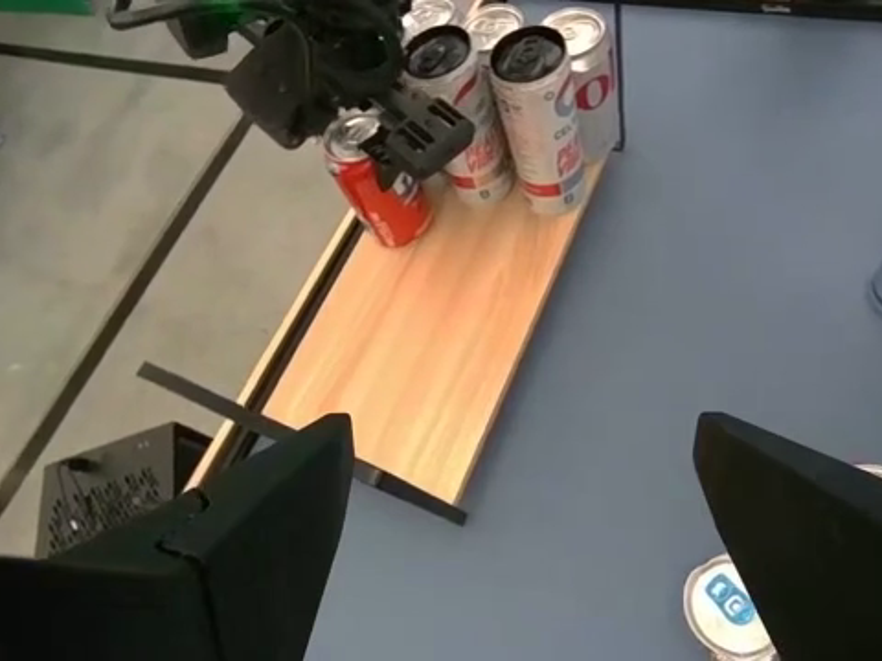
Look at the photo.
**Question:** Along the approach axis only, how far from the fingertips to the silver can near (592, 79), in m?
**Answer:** 0.421 meters.

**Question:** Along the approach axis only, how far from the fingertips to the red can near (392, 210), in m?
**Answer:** 0.431 meters.

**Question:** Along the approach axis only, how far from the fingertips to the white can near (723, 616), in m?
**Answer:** 0.134 meters.

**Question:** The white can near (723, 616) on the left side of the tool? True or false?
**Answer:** False.

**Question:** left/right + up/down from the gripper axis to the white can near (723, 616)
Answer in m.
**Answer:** Right: 0.117 meters, down: 0.177 meters.

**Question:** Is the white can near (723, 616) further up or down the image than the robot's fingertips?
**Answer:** Down.

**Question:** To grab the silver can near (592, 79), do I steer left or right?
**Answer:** Right.

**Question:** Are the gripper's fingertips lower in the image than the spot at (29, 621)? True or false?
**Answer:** False.

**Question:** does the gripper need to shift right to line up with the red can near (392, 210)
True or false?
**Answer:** False.

